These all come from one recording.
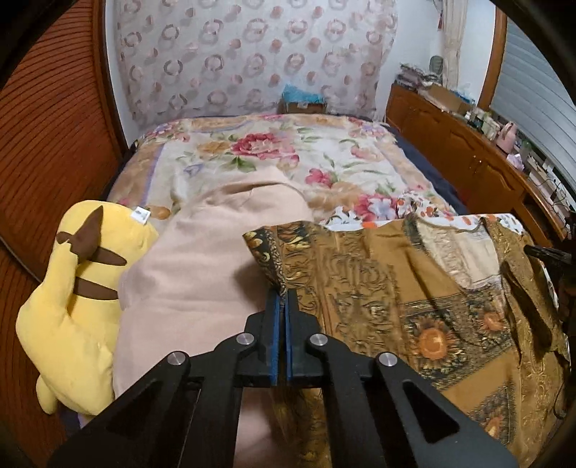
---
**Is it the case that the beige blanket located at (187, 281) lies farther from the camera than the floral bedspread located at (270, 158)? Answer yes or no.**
No.

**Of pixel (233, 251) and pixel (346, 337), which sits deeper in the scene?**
Pixel (233, 251).

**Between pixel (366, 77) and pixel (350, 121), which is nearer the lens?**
Pixel (350, 121).

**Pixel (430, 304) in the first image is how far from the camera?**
Roughly 17.3 centimetres.

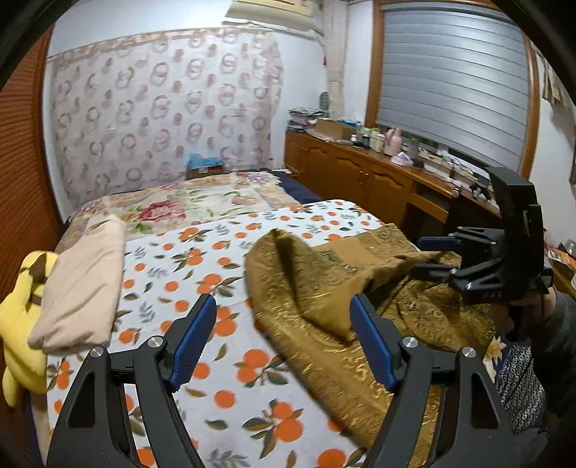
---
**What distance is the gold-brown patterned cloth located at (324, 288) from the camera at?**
Roughly 29.0 centimetres.

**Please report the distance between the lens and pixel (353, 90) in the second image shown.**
Roughly 179.1 centimetres.

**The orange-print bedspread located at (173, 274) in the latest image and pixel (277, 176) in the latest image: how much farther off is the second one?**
Roughly 128.2 centimetres.

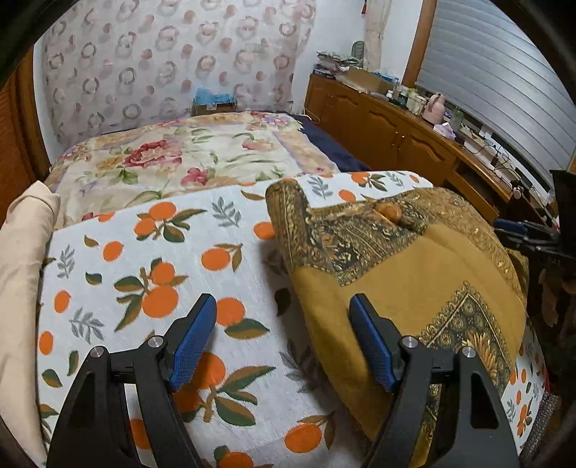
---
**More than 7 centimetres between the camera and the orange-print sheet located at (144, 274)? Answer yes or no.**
Yes.

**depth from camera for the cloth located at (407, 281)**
Roughly 15.1 centimetres.

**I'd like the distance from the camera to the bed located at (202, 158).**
Roughly 75.0 centimetres.

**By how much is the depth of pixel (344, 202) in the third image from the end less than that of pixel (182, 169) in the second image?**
125.8 centimetres.

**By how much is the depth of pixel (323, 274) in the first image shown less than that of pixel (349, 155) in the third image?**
83.7 centimetres.

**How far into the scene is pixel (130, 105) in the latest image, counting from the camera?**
Roughly 119.1 centimetres.

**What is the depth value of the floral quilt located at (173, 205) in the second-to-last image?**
Roughly 107.2 centimetres.

